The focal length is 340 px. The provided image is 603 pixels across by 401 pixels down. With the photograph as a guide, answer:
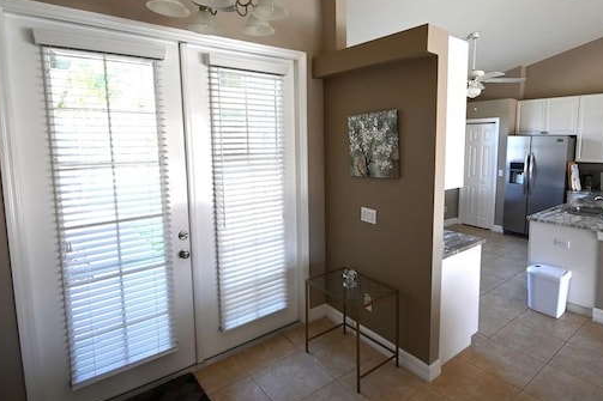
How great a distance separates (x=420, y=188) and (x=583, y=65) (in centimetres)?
480

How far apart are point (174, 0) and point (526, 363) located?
3.14m

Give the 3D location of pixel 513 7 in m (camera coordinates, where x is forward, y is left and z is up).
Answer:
(3.35, -2.32, 2.11)

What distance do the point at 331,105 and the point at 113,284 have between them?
198cm

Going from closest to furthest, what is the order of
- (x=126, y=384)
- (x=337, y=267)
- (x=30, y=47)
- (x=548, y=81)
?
1. (x=30, y=47)
2. (x=126, y=384)
3. (x=337, y=267)
4. (x=548, y=81)

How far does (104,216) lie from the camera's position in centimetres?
207

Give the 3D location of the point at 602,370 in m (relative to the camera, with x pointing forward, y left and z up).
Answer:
(2.23, -2.10, -1.19)

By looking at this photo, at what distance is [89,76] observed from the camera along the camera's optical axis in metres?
1.94

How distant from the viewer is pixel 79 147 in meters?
1.96

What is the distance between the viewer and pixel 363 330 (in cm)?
277

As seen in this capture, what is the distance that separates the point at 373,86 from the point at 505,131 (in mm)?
4076

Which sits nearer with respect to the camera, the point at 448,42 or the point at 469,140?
the point at 448,42

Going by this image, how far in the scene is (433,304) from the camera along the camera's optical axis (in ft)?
7.18

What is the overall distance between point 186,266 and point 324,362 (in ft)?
3.98

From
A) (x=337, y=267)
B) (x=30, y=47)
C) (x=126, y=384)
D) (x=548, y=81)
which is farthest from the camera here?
(x=548, y=81)

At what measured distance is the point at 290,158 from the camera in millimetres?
2725

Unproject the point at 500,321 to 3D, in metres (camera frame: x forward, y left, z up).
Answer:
(2.92, -1.79, -1.08)

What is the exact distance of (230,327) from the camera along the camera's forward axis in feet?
8.68

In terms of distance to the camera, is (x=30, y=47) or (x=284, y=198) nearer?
(x=30, y=47)

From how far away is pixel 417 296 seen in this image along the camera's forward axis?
7.43 feet

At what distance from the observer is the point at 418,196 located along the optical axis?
215cm

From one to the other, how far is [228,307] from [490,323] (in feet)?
7.38

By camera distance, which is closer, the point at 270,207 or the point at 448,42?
the point at 448,42
